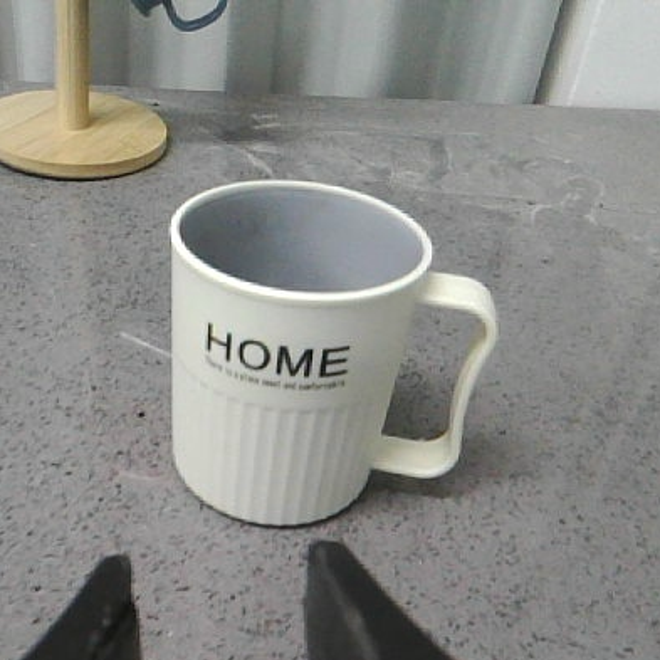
(1) How wide does the cup measure (mm)? Reply in plain English.
Solution: 104mm or so.
(2) How far is the wooden mug tree near (66, 133) located from the handle near (408, 457) (mm)? Reply in plain English.
Solution: Roughly 344mm in a straight line.
(3) Looking at this photo, is the handle near (408, 457) or the wooden mug tree farther from where the picture was taken? Reply in plain English.
Solution: The wooden mug tree is deeper.
